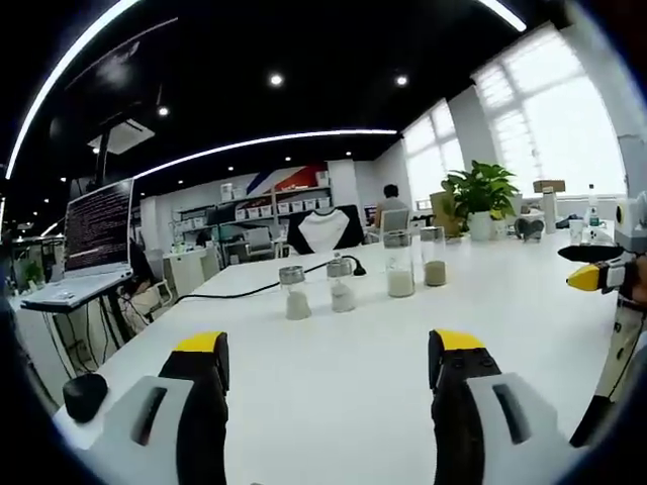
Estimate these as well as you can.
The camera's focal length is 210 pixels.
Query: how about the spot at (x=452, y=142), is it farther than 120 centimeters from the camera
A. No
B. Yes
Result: B.
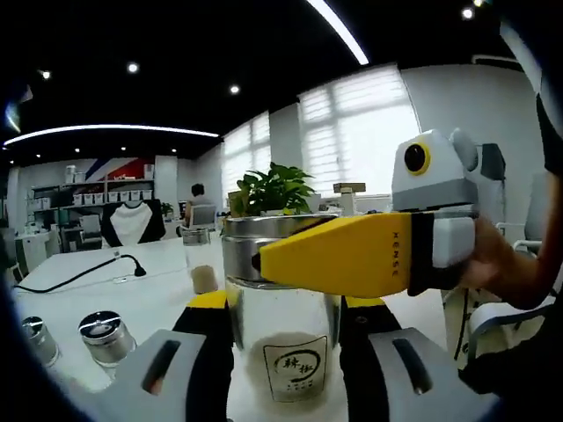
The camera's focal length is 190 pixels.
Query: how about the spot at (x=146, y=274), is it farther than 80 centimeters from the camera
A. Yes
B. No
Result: B.
